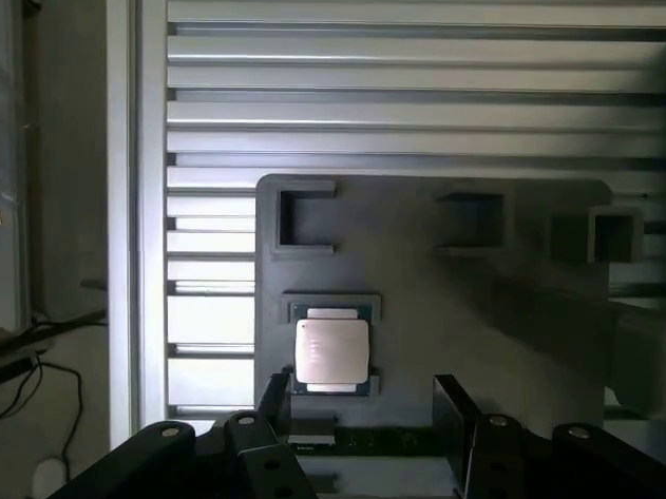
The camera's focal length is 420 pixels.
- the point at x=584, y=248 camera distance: 215 mm
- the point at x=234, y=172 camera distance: 253 mm
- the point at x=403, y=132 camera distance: 253 mm
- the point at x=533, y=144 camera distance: 254 mm
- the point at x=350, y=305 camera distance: 239 mm
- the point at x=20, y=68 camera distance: 998 mm
